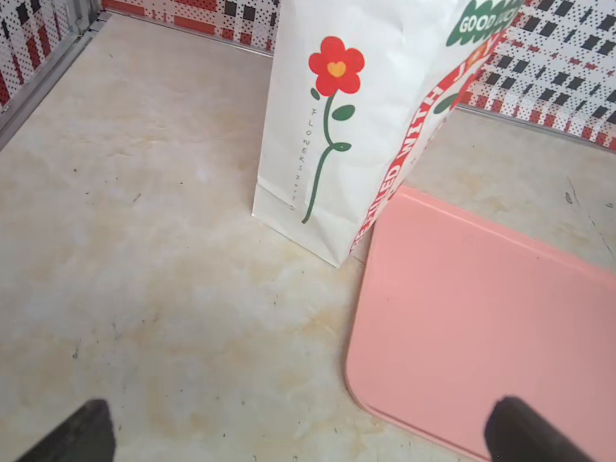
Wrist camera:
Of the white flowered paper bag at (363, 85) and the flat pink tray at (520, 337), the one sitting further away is the flat pink tray.
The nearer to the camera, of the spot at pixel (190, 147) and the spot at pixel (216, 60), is the spot at pixel (190, 147).
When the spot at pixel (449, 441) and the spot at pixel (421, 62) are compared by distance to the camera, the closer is the spot at pixel (421, 62).
